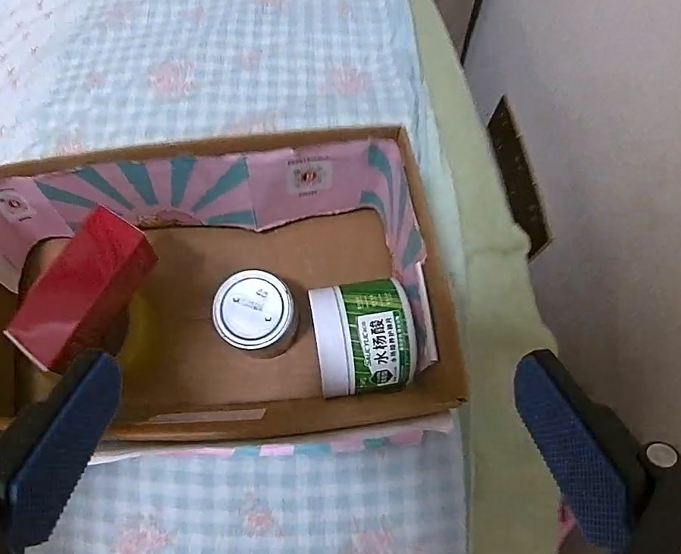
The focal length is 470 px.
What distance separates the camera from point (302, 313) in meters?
0.332

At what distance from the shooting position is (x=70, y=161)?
0.258 meters

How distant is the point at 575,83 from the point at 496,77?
236 mm

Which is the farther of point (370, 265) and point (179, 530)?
point (370, 265)

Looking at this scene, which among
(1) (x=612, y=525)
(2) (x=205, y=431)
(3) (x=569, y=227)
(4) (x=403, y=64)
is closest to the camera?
(1) (x=612, y=525)

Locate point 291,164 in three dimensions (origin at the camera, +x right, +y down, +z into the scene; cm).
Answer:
(-3.1, -7.1, 28.7)

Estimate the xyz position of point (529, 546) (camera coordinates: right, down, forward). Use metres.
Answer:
(0.136, 0.197, 0.274)

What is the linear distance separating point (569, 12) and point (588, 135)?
15.9cm

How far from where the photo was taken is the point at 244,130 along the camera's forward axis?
0.386 m

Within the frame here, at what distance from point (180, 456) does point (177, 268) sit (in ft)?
0.462

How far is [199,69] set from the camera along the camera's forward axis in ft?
1.347

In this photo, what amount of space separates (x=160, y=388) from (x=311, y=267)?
141 mm

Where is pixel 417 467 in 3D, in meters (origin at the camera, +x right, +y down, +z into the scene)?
(0.054, 0.134, 0.304)

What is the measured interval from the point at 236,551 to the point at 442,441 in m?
0.162

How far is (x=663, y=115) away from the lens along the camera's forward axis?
34.0cm

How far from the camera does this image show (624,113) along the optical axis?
1.307ft

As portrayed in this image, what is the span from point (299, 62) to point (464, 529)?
42.9cm

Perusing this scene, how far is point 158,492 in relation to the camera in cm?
28.3

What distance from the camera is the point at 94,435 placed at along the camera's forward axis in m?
0.088

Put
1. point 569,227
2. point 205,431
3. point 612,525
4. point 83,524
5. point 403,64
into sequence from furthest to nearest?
point 569,227
point 403,64
point 83,524
point 205,431
point 612,525

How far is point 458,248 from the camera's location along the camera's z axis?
0.362m

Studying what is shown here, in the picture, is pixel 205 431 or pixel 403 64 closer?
pixel 205 431

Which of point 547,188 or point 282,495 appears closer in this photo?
point 282,495
